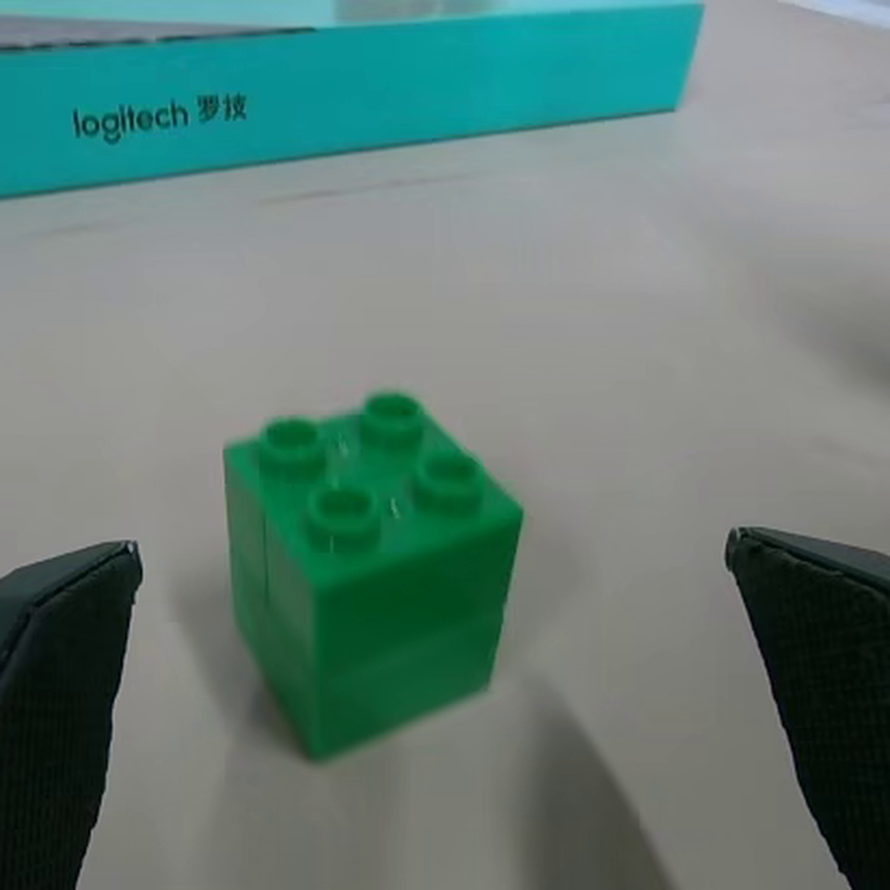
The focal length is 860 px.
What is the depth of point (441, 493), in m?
0.107
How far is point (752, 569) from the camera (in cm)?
9.9
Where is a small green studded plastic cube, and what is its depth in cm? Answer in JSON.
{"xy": [372, 569], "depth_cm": 10.2}
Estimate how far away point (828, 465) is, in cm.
17.7
